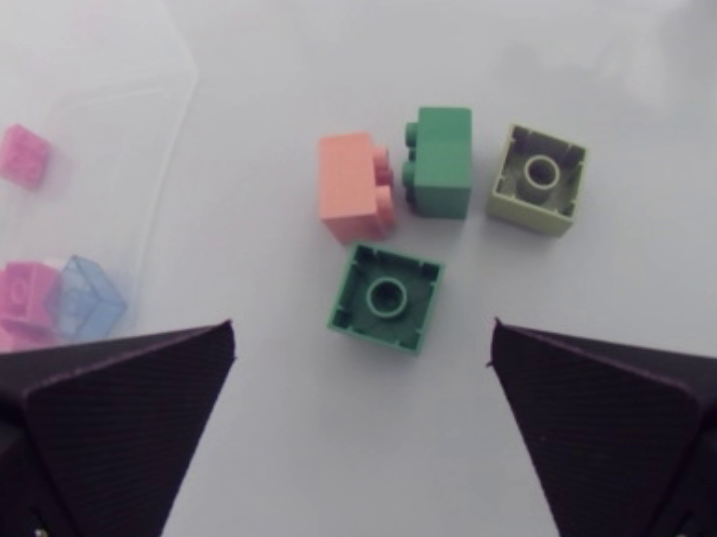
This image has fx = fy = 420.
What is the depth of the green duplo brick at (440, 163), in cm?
14.6
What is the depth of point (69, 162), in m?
0.212
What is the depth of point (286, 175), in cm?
18.0
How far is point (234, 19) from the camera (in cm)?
22.1
